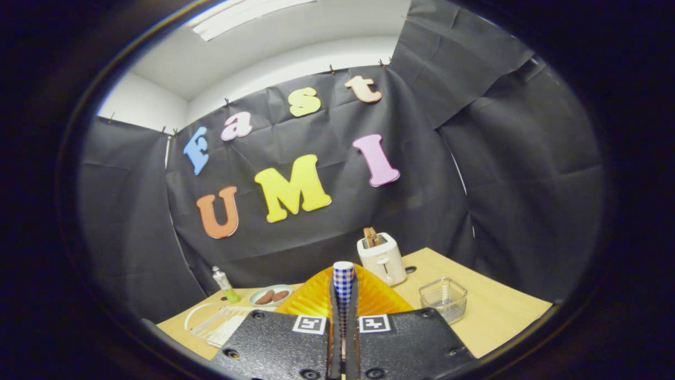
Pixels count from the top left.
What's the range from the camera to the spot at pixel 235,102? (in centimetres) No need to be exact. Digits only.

92

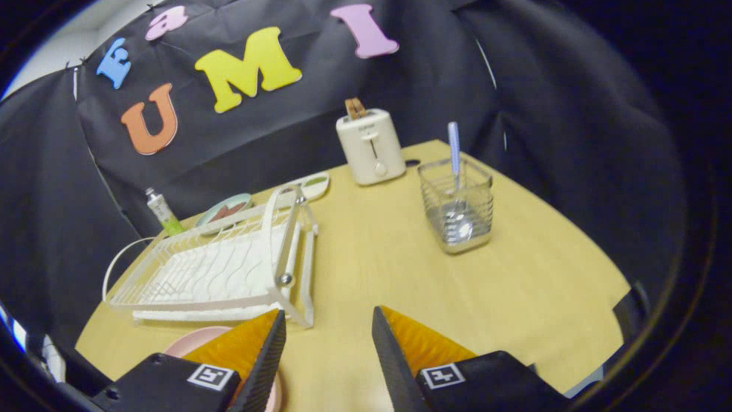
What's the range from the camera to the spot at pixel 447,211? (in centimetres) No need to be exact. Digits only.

28

